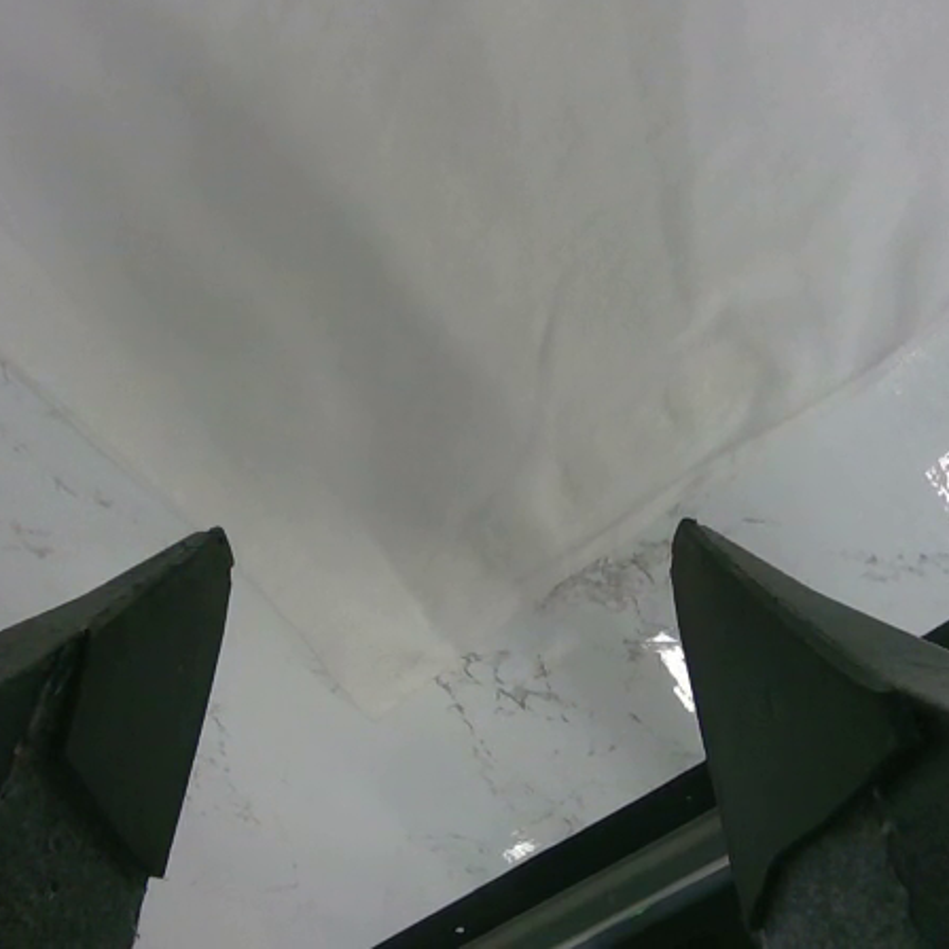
Q1. Under 160 millimeters from my fingertips to the white cloth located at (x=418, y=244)? Reply YES or NO.
A1. YES

